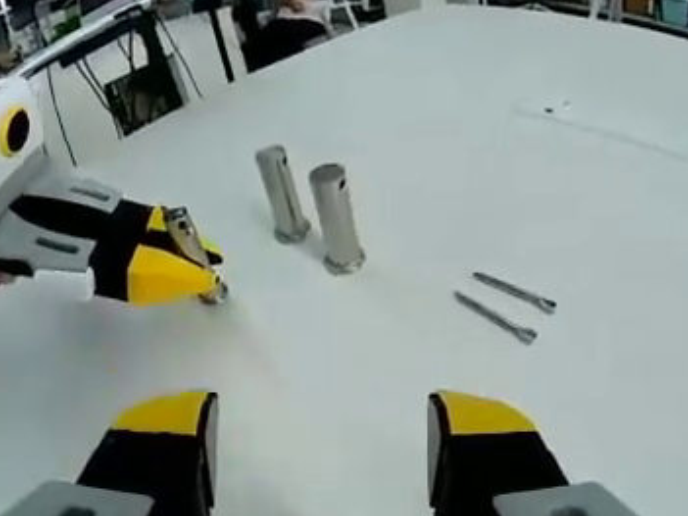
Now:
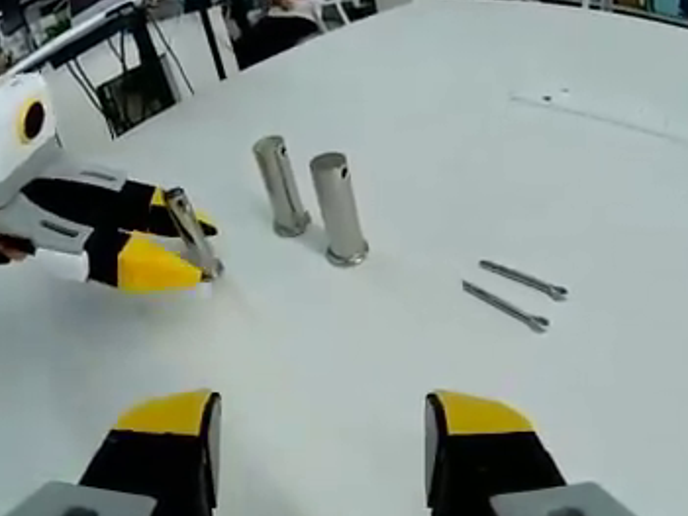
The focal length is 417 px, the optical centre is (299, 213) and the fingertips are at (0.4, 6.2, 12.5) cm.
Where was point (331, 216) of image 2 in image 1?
[330, 225]
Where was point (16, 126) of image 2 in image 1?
out of view
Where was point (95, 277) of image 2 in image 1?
[101, 293]
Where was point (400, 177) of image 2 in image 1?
[399, 187]
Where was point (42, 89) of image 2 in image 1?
[26, 96]
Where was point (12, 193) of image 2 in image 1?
out of view
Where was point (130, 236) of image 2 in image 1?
[137, 249]
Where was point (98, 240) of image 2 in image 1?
[103, 254]
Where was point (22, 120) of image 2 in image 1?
[5, 132]
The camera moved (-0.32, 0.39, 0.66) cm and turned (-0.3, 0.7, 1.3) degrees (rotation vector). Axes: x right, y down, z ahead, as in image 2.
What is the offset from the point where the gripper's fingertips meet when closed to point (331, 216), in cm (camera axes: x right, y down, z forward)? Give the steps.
Same point in image 1: (330, 225)
Lens distortion: small
Without the rotation = (330, 225) rotated by (0.3, -0.7, -1.3) degrees = (325, 222)
Disparity in x = 325 - 331 = -6 px, too small to triangulate
Estimated depth ≈ 22.5 cm
Right of the camera = (x - centre x) · depth / focal length = (331 - 299) · 22.5 / 417 = 1.7 cm
Down from the camera = (y - centre y) · depth / focal length = (216 - 213) · 22.5 / 417 = 0.2 cm
From the fingertips = (right, down, depth) - fingertips = (1.7, 0.2, 22.5) - (0.4, 6.2, 12.5) = (1.3, -6.0, 10.0) cm
Between the fingers? no
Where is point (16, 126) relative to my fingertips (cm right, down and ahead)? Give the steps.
Same point in image 1: out of view, so can't triangulate
Estimated depth ≈ 18.8 cm
Right of the camera ≈ -15.6 cm
Down from the camera ≈ -4.8 cm
From the fingertips = (right, down, depth) - fingertips = (-15.6, -4.8, 18.8) - (0.4, 6.2, 12.5) = (-16.0, -11.0, 6.3) cm
Between the fingers? no
